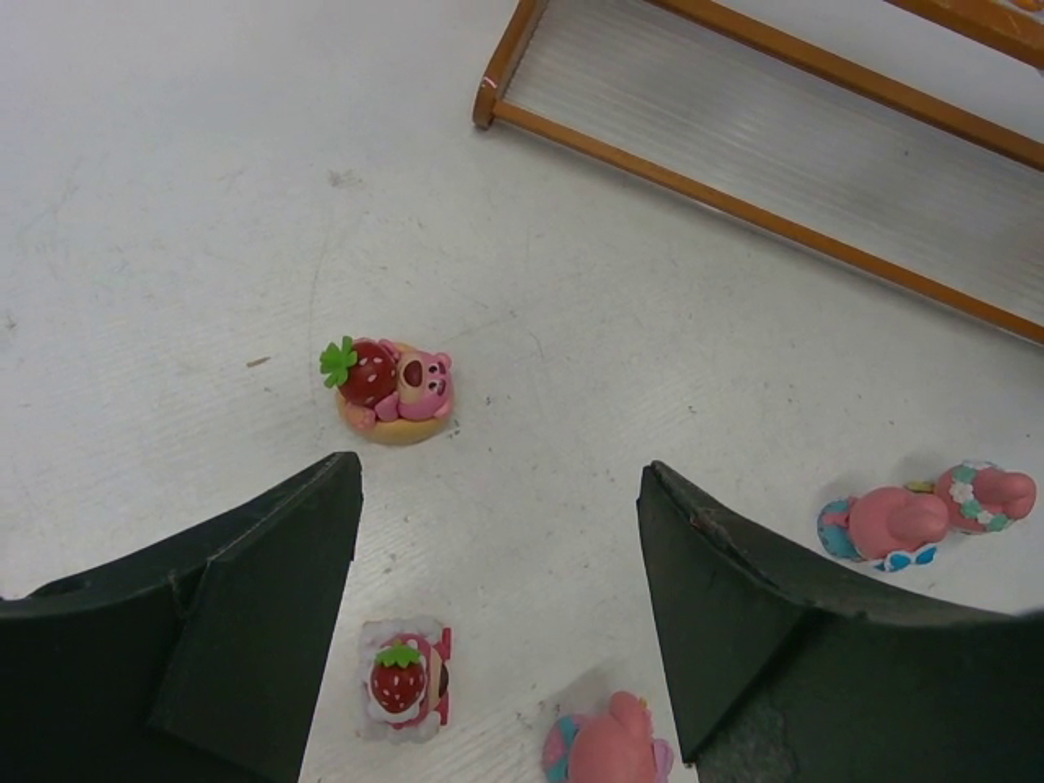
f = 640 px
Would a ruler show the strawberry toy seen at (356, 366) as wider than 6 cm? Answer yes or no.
no
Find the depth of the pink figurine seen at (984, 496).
33.9 cm
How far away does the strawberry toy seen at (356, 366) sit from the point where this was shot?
30.1 cm
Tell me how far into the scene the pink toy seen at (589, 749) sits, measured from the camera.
27.0 cm
